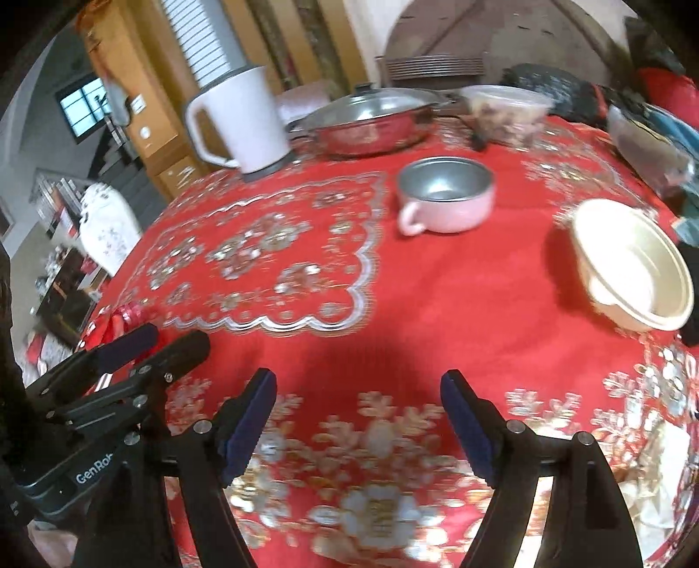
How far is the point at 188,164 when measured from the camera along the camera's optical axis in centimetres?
98.9

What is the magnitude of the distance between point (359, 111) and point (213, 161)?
324 mm

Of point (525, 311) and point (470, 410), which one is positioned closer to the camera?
point (470, 410)

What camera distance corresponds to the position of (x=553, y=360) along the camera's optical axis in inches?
6.02

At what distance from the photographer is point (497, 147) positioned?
1.146ft

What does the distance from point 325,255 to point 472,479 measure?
244mm

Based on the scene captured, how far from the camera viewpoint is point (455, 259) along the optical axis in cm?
23.2

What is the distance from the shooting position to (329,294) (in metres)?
0.25

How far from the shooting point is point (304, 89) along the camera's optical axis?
2.568 ft

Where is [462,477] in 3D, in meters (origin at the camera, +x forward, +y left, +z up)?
(0.130, -0.065, -0.108)

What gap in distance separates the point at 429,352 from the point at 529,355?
76mm

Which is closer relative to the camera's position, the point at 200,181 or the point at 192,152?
the point at 200,181

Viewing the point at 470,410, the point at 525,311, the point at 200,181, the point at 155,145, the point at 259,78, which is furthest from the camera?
the point at 155,145

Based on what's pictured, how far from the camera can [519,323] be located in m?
0.18

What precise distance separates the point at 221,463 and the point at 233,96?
0.56 metres

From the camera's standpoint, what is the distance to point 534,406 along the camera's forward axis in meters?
0.14

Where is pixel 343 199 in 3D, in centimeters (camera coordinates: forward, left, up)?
(34.6, 1.8, 13.7)

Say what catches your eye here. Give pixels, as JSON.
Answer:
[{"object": "cream bowl", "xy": [633, 266]}, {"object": "pink bowl", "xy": [444, 195]}]
